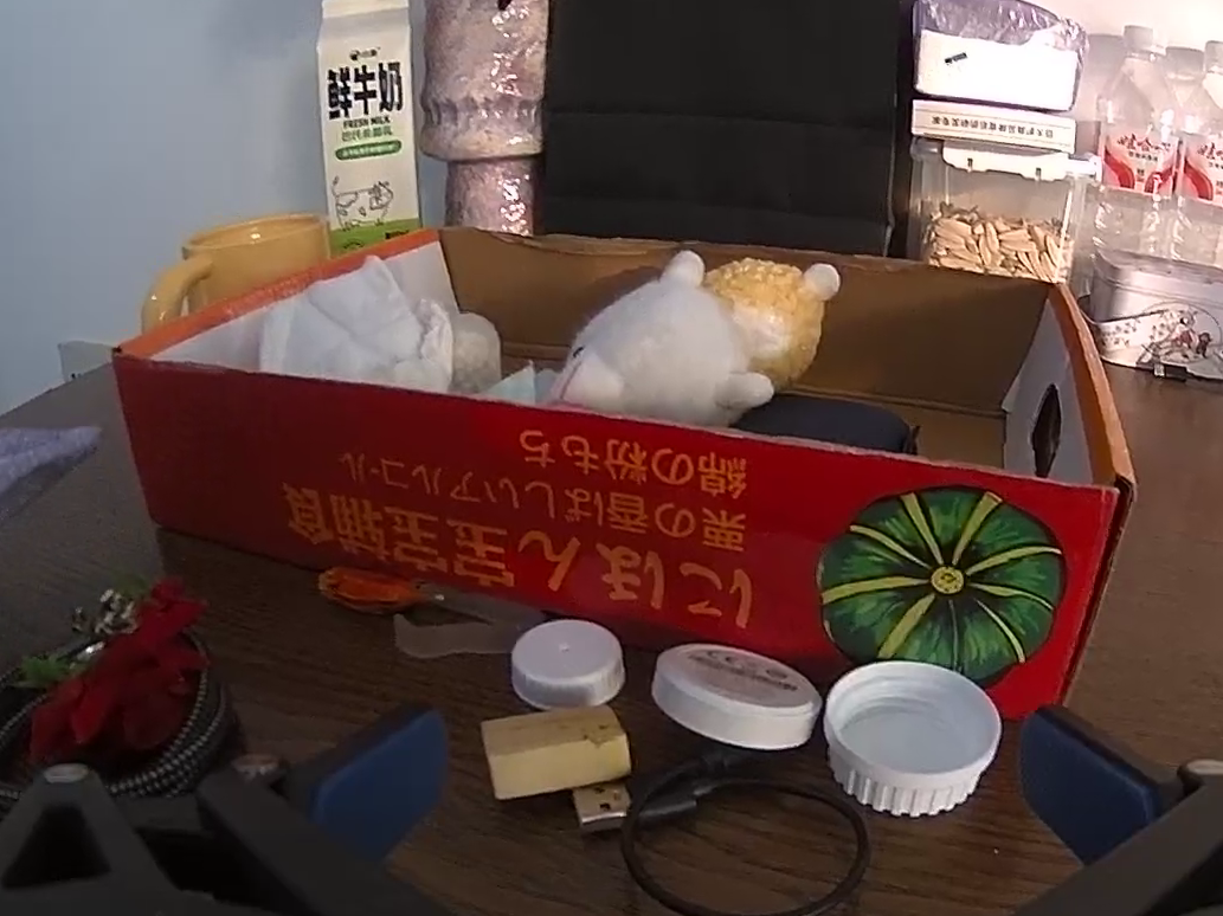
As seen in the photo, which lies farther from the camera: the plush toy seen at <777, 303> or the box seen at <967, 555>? plush toy
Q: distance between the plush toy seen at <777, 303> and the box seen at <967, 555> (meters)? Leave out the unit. 0.148
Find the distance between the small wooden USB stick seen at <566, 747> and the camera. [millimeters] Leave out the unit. 185
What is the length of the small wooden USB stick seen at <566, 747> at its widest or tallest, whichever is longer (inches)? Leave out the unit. 1.2
